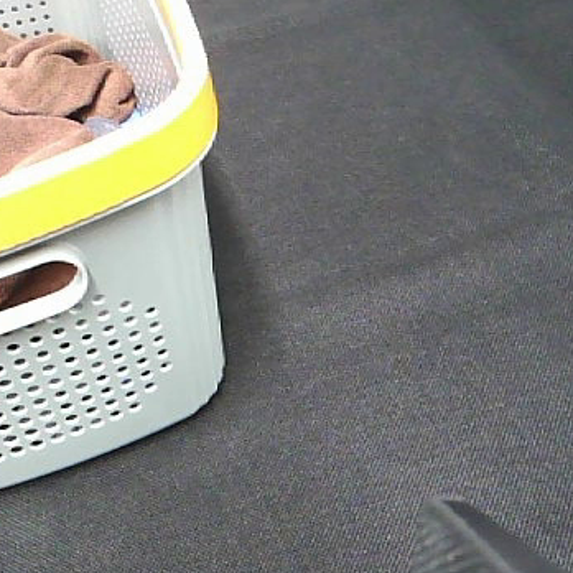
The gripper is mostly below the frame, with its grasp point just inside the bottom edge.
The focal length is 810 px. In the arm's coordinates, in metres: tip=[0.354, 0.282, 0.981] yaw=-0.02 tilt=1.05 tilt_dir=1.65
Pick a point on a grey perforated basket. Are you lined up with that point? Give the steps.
Grey perforated basket: pixel (5, 399)
Going straight down, the gripper lands: below the picture
Gap right in the picture ~ -0.107 m
Gap up in the picture ~ 0.163 m
Picture right, in the arm's axes = (cos(yaw), sin(yaw)) = (cos(-0.02), sin(-0.02)) = (1.000, -0.020)
Picture up, in the arm's axes = (-sin(yaw), cos(yaw)) = (0.020, 1.000)
Move = gap right * picture right + gap up * picture up = -0.107 * (1.000, -0.020) + 0.163 * (0.020, 1.000) = (-0.104, 0.165) m
Target = tip + move = (0.354, 0.282) + (-0.104, 0.165) = (0.250, 0.447) m
Length of the move = sqrt((-0.104)**2 + 0.165**2) = 0.195 m
Lined up (within 0.02 m)? 0.195 >= 0.02, so no
